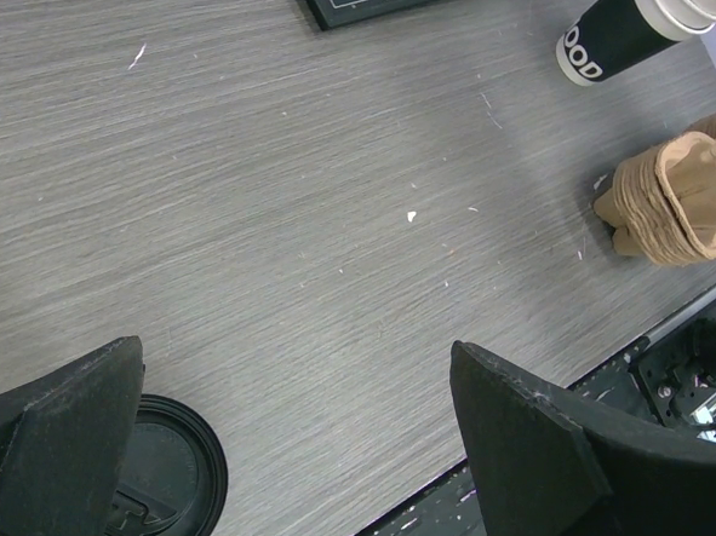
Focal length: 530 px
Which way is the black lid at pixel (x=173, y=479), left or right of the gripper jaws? Left
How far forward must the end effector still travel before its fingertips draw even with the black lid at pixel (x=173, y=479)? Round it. 0.02 metres
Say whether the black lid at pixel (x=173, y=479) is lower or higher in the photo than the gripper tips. Lower
